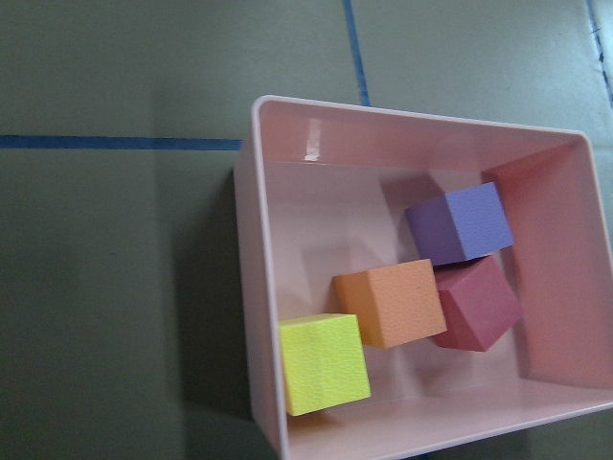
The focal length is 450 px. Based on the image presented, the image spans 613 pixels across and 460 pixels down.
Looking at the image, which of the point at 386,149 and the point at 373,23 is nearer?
the point at 386,149

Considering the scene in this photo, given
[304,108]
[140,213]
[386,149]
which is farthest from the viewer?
[386,149]

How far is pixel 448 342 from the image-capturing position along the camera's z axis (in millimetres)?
404

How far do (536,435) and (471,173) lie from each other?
0.277 m

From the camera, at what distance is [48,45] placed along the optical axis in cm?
34.0

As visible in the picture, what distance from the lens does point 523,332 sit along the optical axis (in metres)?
0.465

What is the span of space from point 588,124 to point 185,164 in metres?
0.511

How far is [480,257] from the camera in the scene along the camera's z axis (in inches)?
15.84

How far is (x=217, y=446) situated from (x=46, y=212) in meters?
0.213

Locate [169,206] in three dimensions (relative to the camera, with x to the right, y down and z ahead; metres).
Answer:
(-0.109, -0.021, 0.353)

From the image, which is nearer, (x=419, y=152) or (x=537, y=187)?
(x=419, y=152)

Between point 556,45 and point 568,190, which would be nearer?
point 568,190

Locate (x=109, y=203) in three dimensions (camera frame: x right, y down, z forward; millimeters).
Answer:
(-149, -22, 337)

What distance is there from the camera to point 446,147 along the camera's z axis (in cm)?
39.8

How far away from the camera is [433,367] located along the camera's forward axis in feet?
1.369

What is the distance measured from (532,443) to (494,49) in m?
0.436

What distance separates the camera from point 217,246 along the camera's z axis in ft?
1.185

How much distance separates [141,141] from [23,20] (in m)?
0.124

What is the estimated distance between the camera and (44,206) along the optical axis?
1.052 feet

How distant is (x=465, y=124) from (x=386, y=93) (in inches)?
4.99

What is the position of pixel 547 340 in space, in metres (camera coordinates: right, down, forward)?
(0.244, 0.110, 0.451)

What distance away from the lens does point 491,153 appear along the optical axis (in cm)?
42.8

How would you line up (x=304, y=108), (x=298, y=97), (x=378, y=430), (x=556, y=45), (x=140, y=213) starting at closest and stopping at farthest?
(x=304, y=108) < (x=378, y=430) < (x=140, y=213) < (x=298, y=97) < (x=556, y=45)
